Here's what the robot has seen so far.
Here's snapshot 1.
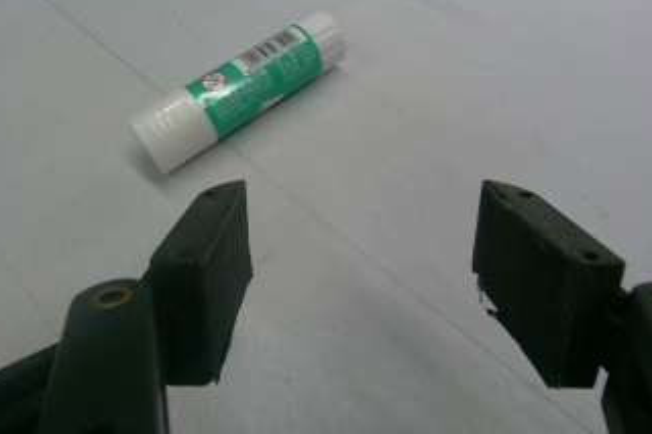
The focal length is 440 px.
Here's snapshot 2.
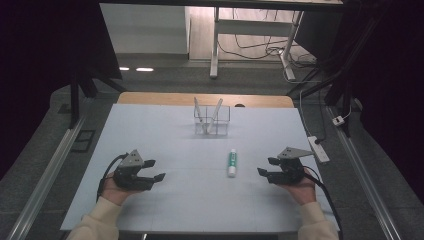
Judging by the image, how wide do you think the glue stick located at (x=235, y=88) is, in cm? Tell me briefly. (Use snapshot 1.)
My estimate is 2.3 cm.

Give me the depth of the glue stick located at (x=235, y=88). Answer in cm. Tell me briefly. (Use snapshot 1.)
Approximately 17.6 cm.

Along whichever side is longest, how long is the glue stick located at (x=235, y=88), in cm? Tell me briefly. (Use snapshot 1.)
That's around 9.5 cm.

